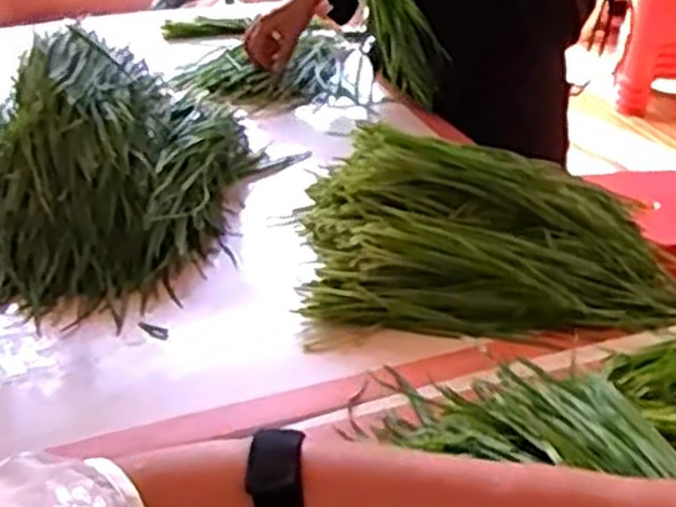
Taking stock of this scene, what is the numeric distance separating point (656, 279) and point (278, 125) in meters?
0.560

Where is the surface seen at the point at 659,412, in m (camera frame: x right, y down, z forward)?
(0.200, 0.099, 0.563)

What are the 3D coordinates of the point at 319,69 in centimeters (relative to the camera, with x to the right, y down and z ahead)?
(-2.7, -26.5, 130.1)

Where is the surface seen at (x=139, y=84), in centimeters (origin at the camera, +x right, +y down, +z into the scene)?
(-21.3, -18.2, 97.6)

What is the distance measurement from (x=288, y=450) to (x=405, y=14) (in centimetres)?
84.1

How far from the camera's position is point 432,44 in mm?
1127

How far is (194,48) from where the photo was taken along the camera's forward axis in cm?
146.8

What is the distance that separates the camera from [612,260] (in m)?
0.794

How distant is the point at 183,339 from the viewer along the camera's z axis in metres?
0.760

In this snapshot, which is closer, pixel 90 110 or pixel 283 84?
pixel 90 110

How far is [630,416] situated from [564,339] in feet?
0.637

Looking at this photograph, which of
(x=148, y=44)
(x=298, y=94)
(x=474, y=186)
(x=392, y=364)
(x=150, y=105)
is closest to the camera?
(x=392, y=364)

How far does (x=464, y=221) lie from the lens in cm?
80.8

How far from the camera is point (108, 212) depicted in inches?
32.92

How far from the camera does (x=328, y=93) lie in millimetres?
1241

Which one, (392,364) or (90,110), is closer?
(392,364)

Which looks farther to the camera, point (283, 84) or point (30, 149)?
point (283, 84)

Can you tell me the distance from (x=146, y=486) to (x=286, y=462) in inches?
2.43

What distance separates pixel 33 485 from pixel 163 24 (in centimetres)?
126.8

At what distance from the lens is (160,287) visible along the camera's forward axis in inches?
32.40

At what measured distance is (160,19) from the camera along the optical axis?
152.3cm

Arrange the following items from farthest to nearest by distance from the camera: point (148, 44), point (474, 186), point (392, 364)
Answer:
point (148, 44) > point (474, 186) > point (392, 364)

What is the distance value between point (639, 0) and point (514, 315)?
2.264 m
